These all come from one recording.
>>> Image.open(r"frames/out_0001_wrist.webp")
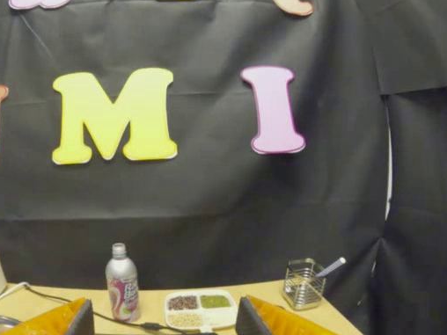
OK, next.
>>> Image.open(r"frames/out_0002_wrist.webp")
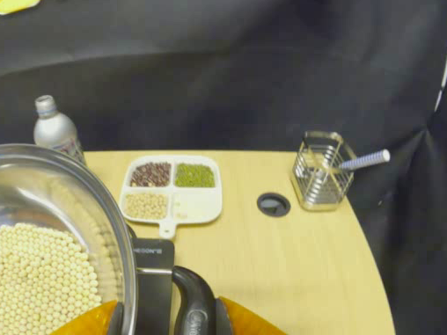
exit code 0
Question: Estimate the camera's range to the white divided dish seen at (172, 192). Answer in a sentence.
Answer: The camera is 0.45 meters from the white divided dish seen at (172, 192).

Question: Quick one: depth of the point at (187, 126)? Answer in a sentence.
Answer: I'd estimate 0.66 meters.

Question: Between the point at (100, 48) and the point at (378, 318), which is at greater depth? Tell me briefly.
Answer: Looks like the point at (100, 48).

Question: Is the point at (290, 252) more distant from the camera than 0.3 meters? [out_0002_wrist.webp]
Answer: yes

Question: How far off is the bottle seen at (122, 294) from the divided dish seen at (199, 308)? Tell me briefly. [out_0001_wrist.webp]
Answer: Around 0.18 meters, point to point.

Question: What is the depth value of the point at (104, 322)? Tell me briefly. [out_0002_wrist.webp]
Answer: 0.10 meters or so.

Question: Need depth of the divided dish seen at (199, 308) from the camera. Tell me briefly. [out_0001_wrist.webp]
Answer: Approximately 0.58 meters.

